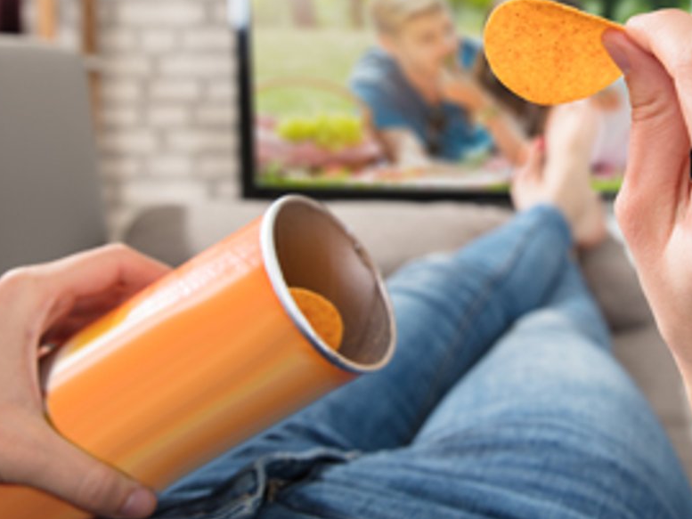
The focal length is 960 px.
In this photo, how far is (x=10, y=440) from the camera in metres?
0.52

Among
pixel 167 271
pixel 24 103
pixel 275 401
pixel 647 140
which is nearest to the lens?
pixel 647 140

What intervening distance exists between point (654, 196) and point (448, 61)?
254 cm

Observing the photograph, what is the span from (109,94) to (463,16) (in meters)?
1.13

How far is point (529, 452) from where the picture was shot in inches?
24.4

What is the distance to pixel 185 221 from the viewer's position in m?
1.58

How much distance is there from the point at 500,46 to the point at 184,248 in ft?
3.70

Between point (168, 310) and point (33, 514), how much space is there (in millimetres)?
157

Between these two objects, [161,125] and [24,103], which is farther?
[161,125]

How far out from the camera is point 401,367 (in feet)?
2.76

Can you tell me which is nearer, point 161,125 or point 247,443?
point 247,443

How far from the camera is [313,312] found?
576 millimetres

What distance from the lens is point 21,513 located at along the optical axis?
560mm

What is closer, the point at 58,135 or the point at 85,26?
the point at 58,135

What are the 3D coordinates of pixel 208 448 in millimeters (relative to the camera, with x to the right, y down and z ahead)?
(-73, 101, 525)

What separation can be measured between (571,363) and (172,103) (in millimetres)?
2481

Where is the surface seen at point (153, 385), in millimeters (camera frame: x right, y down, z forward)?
(-97, 64, 502)

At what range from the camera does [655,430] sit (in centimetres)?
72

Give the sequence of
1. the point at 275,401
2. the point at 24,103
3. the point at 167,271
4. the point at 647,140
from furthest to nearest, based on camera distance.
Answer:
the point at 24,103
the point at 167,271
the point at 275,401
the point at 647,140

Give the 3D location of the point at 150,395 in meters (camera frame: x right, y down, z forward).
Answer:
(-0.10, 0.07, 0.50)

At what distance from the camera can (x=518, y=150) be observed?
2.87 meters

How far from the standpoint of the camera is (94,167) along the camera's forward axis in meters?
1.20

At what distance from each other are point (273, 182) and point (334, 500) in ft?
8.03
